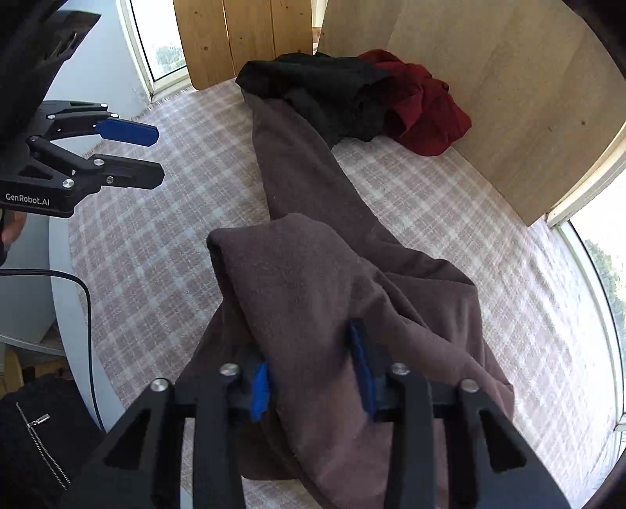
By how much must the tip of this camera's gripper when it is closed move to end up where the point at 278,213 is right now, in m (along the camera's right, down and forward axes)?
(-0.032, -0.087, 0.105)

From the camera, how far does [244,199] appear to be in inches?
9.91

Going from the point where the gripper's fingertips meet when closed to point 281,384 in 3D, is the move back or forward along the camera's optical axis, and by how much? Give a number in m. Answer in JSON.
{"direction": "back", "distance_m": 0.034}

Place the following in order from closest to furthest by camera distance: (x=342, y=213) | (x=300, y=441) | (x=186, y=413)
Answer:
(x=186, y=413) < (x=300, y=441) < (x=342, y=213)

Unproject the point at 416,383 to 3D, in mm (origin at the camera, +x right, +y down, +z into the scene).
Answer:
(35, 39, 67)

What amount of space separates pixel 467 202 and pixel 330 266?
0.276 m

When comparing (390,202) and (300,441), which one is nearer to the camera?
(300,441)

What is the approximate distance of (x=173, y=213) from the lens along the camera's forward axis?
0.240m

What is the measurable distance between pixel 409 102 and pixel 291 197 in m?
0.222

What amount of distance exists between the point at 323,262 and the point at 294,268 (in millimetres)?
16

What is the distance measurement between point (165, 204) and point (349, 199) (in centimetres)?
21.2

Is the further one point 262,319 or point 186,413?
point 262,319

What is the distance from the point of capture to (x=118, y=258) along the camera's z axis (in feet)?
0.703

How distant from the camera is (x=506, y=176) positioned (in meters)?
0.266

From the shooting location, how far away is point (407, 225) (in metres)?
0.255

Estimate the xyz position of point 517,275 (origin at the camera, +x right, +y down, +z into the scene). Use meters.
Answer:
(0.288, 0.016, 0.243)

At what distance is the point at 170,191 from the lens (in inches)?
9.89

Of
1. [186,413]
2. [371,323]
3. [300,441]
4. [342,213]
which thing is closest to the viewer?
[186,413]

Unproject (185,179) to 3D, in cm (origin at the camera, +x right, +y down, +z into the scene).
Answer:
(-15.5, -10.4, 25.9)

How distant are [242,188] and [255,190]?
1.6 cm

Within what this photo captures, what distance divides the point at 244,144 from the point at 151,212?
148mm

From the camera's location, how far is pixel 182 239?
0.230m

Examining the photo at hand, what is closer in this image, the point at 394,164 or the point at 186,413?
the point at 186,413

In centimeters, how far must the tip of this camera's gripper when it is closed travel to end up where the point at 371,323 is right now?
3.5

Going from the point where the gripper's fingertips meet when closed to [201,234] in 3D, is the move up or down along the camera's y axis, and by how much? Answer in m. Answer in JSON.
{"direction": "up", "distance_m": 0.067}

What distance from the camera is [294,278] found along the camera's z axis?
11.3 centimetres

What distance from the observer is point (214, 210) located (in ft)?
0.801
